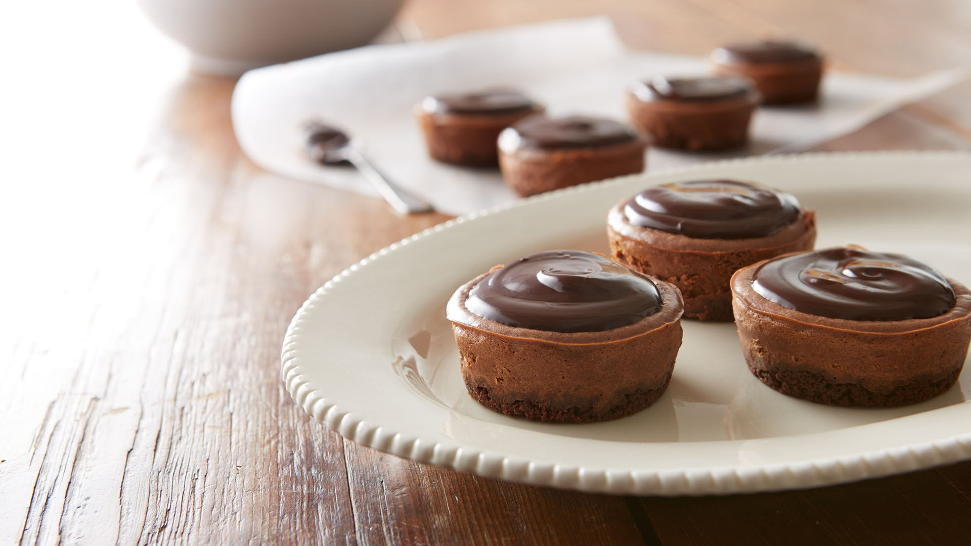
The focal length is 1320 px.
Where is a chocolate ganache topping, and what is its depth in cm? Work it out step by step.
Location: (854, 285)
Endpoints: (752, 278), (954, 291)
Size in the image = sqrt((954 - 752)^2 + (291 - 278)^2) = 202 px
Physical size ≈ 6.0 cm
Distance = focal length * physical size / size in the image = 1320 * 6.0 / 202 = 39.2 cm
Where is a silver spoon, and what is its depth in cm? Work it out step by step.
Location: (346, 151)
Endpoints: (305, 127), (426, 212)
Size in the image = sqrt((426 - 305)^2 + (212 - 127)^2) = 148 px
Physical size ≈ 7.3 cm
Distance = focal length * physical size / size in the image = 1320 * 7.3 / 148 = 65.1 cm
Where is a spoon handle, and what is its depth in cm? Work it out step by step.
Location: (388, 186)
Endpoints: (346, 151), (426, 212)
Size in the image = sqrt((426 - 346)^2 + (212 - 151)^2) = 101 px
Physical size ≈ 4.6 cm
Distance = focal length * physical size / size in the image = 1320 * 4.6 / 101 = 60.1 cm
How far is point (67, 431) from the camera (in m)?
0.402
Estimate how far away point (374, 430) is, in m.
0.353
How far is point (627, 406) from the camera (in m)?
0.389
